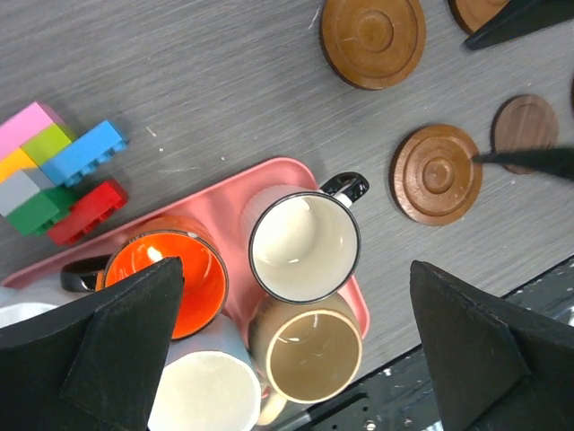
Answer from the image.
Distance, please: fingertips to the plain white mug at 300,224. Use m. 0.239 m
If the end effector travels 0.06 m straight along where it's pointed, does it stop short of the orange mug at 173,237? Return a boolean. True
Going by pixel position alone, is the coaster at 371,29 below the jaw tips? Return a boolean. False
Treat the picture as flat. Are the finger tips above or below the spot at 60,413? Above
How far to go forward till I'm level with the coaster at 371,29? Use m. 0.303 m
